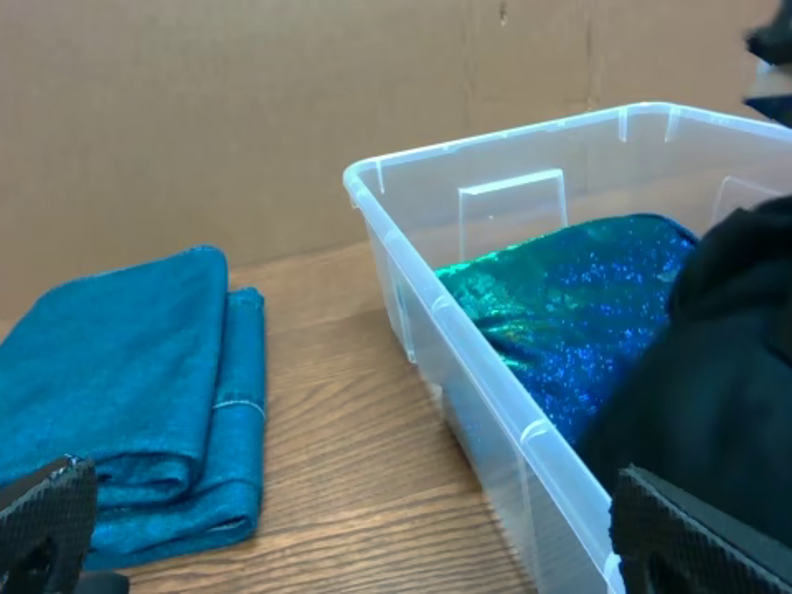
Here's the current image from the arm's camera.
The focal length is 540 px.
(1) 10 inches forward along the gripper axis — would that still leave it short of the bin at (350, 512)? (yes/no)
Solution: No.
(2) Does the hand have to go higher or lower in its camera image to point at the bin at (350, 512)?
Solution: Down.
